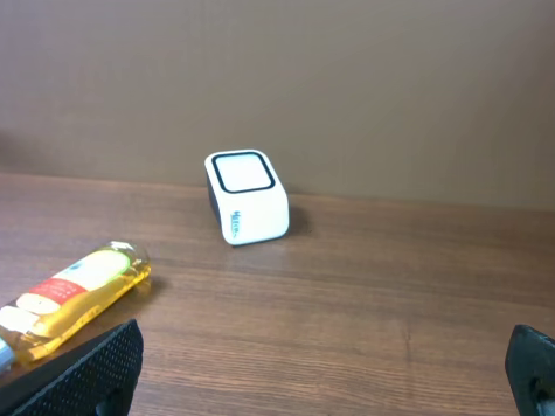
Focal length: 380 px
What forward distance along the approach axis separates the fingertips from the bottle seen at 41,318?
16.2 cm
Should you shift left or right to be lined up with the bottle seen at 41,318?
left
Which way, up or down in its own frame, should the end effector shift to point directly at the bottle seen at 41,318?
down
